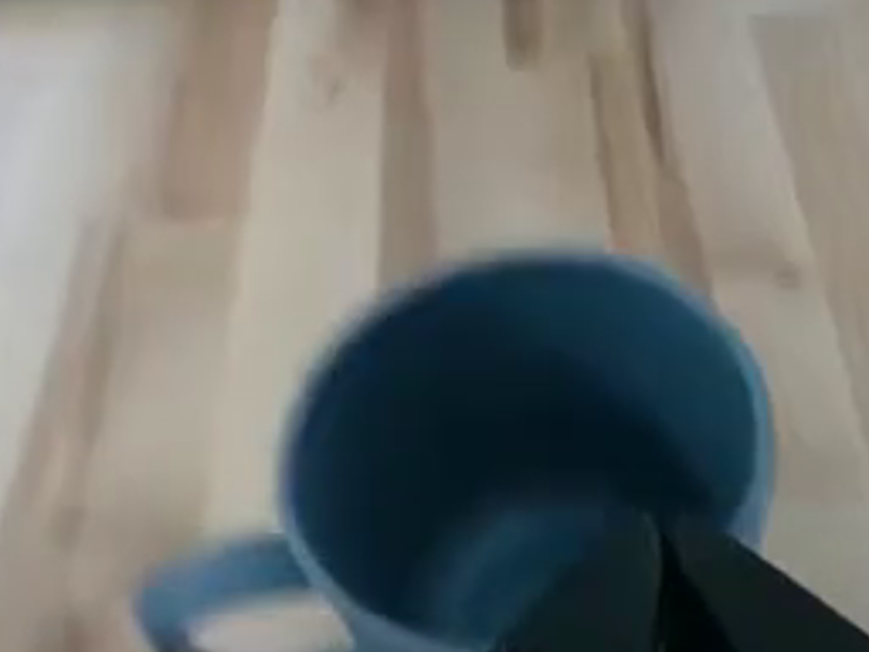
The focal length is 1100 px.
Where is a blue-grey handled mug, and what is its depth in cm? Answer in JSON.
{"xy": [531, 402], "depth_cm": 24.6}
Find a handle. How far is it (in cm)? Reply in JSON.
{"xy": [246, 572], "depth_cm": 19.1}
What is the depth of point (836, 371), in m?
0.299
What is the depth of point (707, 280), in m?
0.323
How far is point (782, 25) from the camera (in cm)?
38.6
